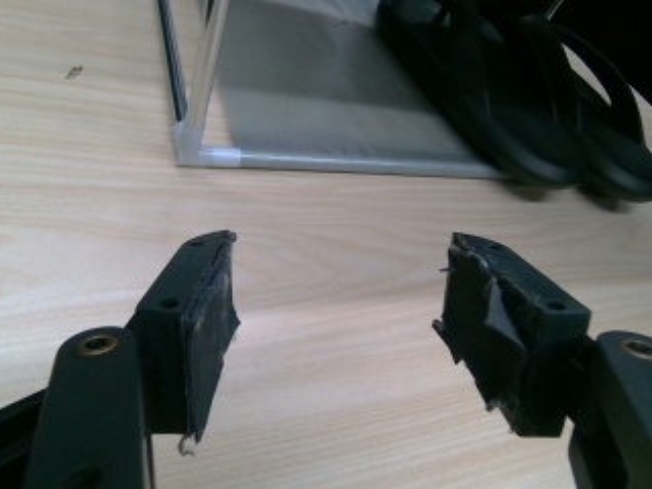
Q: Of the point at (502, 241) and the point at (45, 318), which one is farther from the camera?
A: The point at (502, 241).
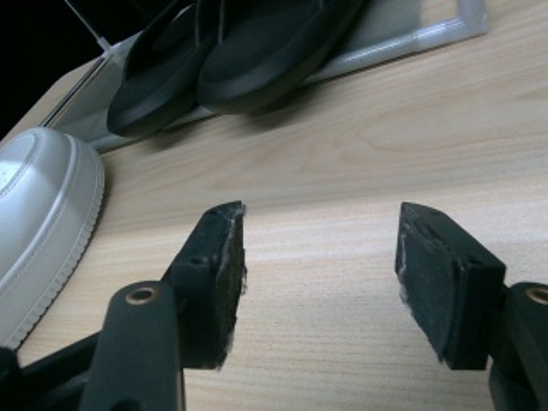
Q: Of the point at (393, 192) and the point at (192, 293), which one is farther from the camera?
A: The point at (393, 192).
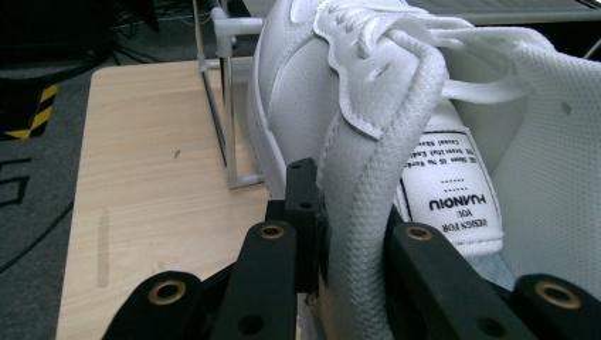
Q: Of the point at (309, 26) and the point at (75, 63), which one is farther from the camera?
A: The point at (75, 63).
